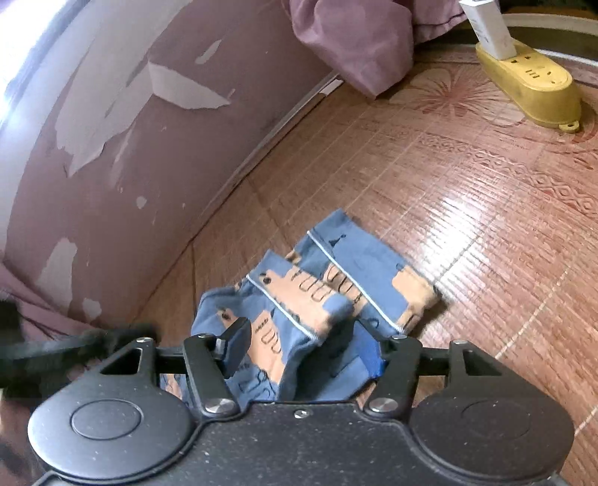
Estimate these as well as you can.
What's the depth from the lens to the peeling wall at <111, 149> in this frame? 17.6 in
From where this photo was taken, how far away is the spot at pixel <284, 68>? 18.8 in
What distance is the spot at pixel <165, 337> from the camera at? 15.4 in
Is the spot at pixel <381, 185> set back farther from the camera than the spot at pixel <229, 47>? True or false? false
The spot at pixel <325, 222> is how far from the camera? 9.9 in
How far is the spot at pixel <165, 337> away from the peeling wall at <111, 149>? 15.5 in
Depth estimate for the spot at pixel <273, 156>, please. 18.0 in
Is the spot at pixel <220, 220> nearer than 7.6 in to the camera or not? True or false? false
